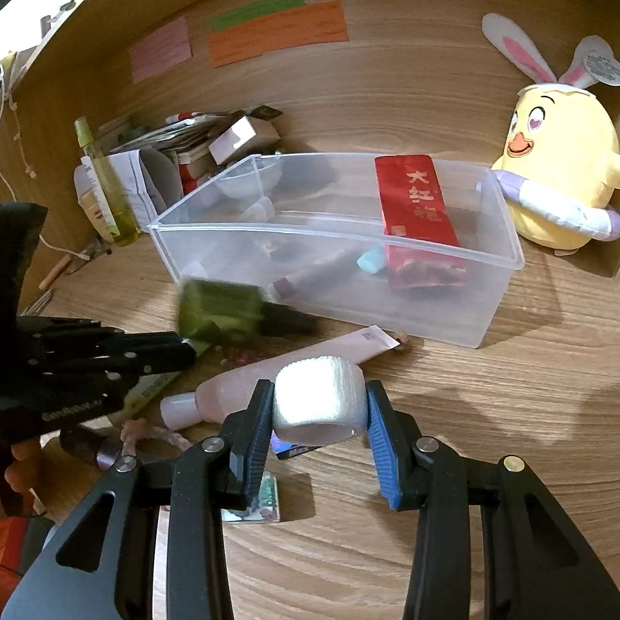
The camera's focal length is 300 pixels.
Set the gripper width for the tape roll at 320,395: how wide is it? 0.034m.
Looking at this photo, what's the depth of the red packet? 0.227m.
